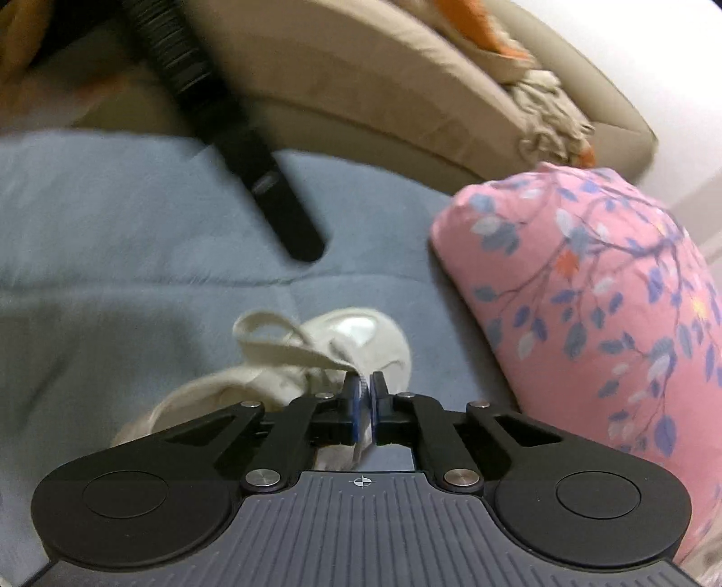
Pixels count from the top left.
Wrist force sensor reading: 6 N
Input: Which of pixel <476, 162> and the shoe at <361, 334> is at the greater distance from the camera? Answer in a sentence.
Output: Between pixel <476, 162> and the shoe at <361, 334>, the greater distance from the camera belongs to pixel <476, 162>.
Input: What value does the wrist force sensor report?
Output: 6 N
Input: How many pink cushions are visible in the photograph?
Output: There is one pink cushion visible.
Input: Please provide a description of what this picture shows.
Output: A black and grey gripper is positioned at an off-white, strappy object on a greyish-blue fabric surface, with a floral cushion to the right and beige upholstered furniture in the background.
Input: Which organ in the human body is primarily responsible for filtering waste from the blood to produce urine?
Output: The kidney is primarily responsible for filtering waste from the blood to produce urine.
Input: Is pixel <195, 172> in excess of 60 cm from the lens? Write 1 for yes and 0 for no.
Output: 0
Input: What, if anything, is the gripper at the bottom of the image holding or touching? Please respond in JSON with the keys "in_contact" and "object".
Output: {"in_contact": true, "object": "off-white strappy item"}
